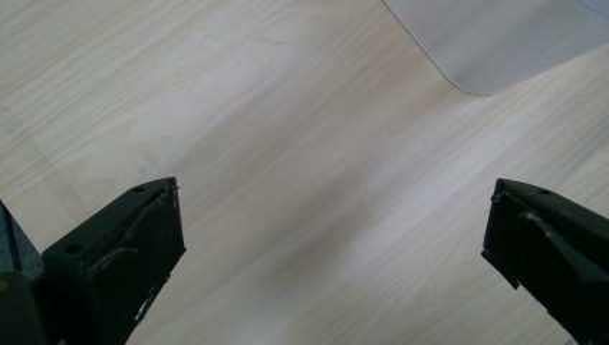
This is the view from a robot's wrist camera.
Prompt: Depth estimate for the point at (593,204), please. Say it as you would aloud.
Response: seven inches

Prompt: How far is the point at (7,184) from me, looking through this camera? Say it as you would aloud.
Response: seven inches

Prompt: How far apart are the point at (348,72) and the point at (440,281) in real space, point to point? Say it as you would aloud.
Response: five inches

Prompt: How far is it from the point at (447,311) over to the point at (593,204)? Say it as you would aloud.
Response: four inches

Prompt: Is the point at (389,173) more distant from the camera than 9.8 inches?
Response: no

